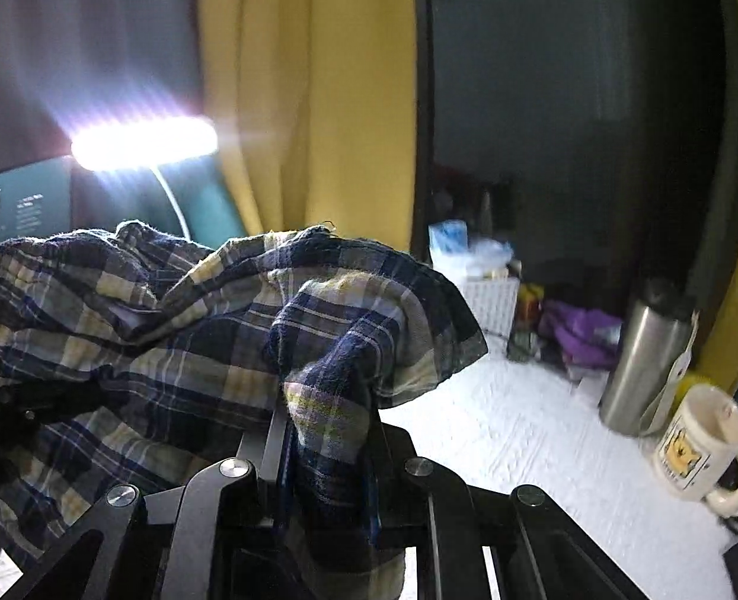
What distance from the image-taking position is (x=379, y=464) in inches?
3.22

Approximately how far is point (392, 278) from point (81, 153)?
14.10 inches

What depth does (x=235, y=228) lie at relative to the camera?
449mm

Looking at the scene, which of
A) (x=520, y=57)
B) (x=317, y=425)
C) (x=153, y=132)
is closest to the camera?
(x=317, y=425)

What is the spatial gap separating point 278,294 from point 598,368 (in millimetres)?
448

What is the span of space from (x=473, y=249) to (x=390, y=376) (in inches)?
13.09

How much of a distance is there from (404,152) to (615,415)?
0.395 m

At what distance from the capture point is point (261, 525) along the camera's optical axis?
0.062 m

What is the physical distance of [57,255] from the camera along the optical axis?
0.113 metres

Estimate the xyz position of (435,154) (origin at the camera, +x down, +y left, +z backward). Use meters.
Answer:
(-0.194, -0.094, -0.457)

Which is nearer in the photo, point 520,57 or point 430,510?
point 430,510

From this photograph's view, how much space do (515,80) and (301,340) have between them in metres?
0.495

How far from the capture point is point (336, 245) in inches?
4.92

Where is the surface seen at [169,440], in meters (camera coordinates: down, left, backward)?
(0.052, 0.072, -0.112)

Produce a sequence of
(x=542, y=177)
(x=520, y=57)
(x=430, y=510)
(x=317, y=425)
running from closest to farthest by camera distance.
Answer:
(x=430, y=510)
(x=317, y=425)
(x=520, y=57)
(x=542, y=177)

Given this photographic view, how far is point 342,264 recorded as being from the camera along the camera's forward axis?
123 mm

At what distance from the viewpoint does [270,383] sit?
0.114m

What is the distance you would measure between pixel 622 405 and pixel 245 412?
381mm

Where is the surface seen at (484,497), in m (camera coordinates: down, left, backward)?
(0.045, -0.028, -0.072)

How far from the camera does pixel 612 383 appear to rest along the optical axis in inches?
13.03

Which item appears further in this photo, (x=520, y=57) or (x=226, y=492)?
(x=520, y=57)

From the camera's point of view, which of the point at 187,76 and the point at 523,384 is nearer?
the point at 187,76

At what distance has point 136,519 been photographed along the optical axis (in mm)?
52
